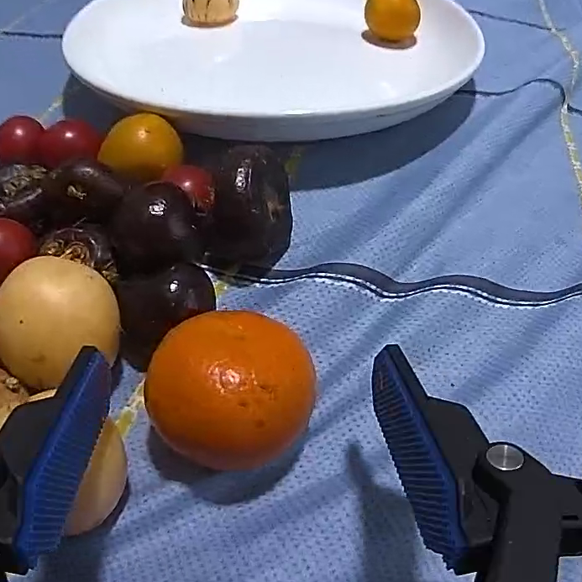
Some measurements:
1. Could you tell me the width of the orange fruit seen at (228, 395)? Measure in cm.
approximately 4.5 cm
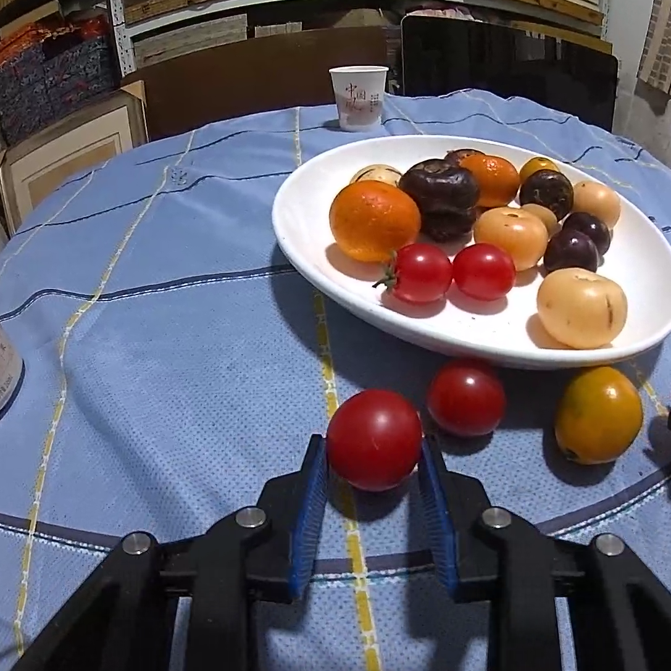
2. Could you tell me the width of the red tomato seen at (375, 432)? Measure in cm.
approximately 2.9 cm
